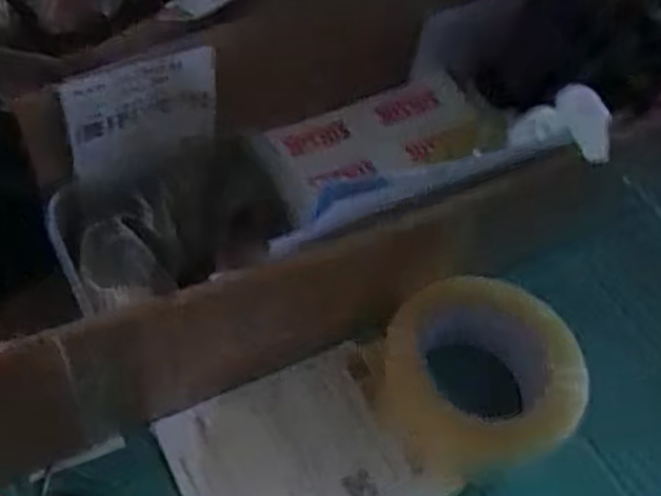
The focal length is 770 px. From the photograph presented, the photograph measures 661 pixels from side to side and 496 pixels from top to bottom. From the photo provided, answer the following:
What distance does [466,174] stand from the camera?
434mm

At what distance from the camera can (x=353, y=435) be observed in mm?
502

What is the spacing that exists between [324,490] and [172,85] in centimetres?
27.2

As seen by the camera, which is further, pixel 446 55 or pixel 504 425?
pixel 446 55

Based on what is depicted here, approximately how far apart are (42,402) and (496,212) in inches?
11.08

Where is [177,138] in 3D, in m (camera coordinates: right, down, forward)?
(-0.101, -0.072, 0.501)

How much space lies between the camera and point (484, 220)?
0.47 m

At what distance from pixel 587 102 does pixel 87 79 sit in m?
0.29

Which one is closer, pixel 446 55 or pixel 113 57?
pixel 113 57

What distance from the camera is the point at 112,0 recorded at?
45.0 cm

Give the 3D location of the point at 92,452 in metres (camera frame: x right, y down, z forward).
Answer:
(-0.150, 0.128, 0.469)

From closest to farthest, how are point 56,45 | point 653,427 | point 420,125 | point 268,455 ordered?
point 56,45
point 268,455
point 653,427
point 420,125

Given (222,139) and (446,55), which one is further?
(446,55)

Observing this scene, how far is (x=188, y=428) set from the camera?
1.593ft

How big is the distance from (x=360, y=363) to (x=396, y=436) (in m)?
0.06

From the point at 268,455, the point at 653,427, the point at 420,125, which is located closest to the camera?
the point at 268,455

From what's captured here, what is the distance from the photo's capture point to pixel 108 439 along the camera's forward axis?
1.560ft

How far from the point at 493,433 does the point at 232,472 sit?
0.16m

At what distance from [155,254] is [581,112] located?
0.27 m

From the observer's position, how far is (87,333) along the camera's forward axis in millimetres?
360

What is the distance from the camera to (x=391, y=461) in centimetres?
49.7

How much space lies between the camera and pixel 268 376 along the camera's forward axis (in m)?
0.52

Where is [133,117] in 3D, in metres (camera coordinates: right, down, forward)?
(-0.125, -0.083, 0.481)
